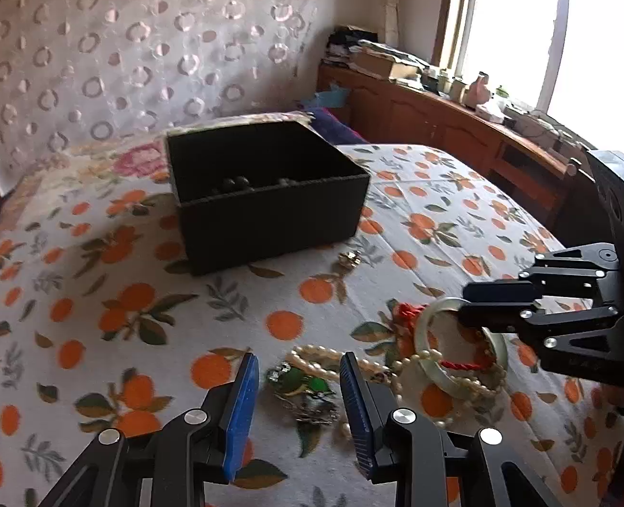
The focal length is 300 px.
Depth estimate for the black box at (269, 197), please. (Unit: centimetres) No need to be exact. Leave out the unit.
17
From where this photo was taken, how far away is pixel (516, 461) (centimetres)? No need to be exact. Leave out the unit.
5
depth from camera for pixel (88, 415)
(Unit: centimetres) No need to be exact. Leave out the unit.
10
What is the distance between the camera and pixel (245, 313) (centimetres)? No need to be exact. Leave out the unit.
17
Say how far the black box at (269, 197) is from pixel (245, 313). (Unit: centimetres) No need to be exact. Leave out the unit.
7
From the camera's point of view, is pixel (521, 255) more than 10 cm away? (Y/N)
Y
